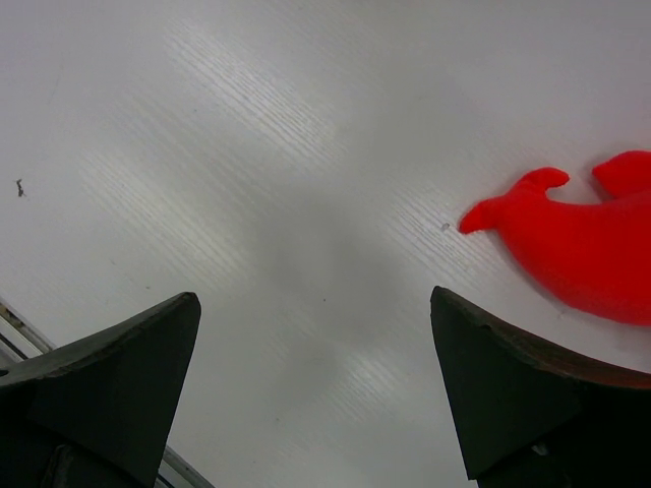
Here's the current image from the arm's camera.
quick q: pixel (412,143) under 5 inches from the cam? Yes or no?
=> no
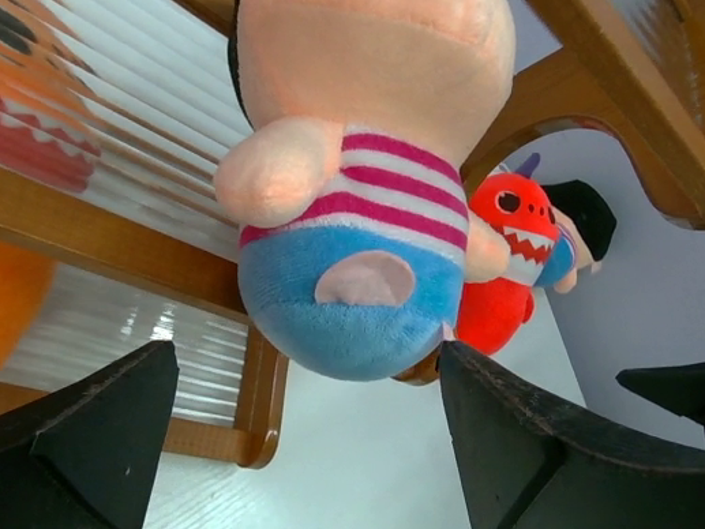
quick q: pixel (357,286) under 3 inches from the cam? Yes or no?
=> no
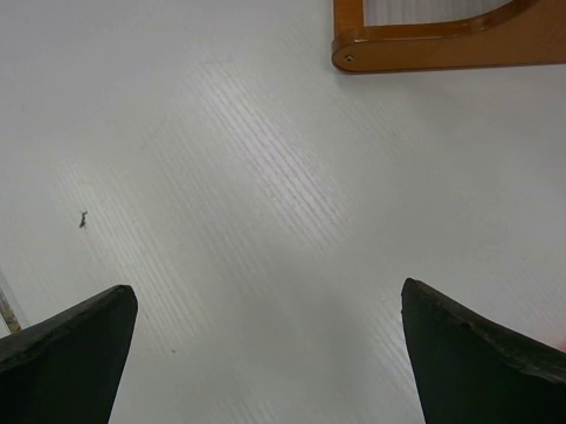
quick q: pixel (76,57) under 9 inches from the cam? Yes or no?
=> no
